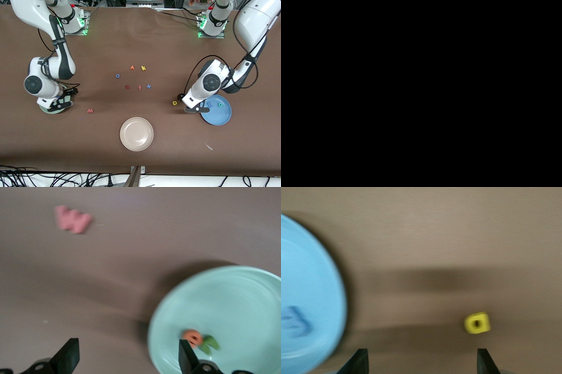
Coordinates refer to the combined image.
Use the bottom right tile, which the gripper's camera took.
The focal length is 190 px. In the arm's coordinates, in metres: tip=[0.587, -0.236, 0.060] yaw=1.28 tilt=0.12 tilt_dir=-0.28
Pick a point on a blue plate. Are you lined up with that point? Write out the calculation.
Blue plate: at (309, 286)
Going straight down, the gripper lands at: (426, 320)
Offset right in the image ≈ -0.136 m
Offset up in the image ≈ 0.049 m
Image right, in the arm's axes = (cos(yaw), sin(yaw)) = (cos(1.28), sin(1.28)) = (0.287, 0.958)
Image up, in the arm's axes = (-sin(yaw), cos(yaw)) = (-0.958, 0.287)
Move = offset right × image right + offset up × image up = -0.136 × (0.287, 0.958) + 0.049 × (-0.958, 0.287) = (-0.086, -0.116) m
Goal = tip + move = (0.587, -0.236) + (-0.086, -0.116) = (0.501, -0.352) m
Distance to move = √((-0.086)² + (-0.116)²) = 0.144 m
Lined up (within 0.02 m)? 0.144 ≥ 0.02, so no
